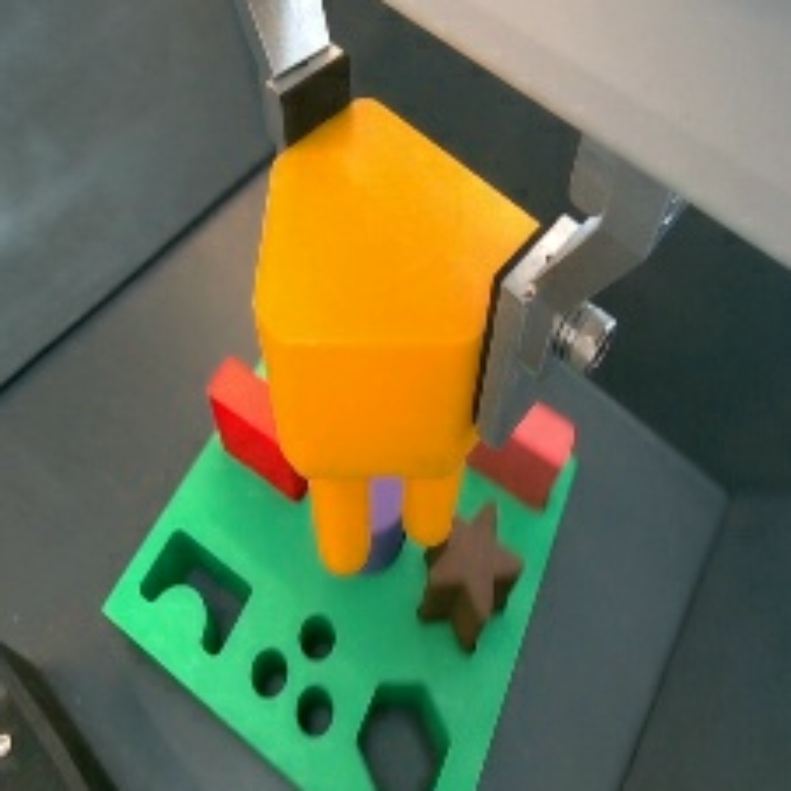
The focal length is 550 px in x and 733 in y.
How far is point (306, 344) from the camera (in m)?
0.111
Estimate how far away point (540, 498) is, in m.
0.359
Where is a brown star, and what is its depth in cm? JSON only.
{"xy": [470, 579], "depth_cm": 29.6}
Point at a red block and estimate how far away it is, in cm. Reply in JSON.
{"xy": [239, 400], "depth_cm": 33.4}
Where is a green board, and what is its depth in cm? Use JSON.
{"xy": [299, 659], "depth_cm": 32.3}
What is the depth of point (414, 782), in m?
0.343
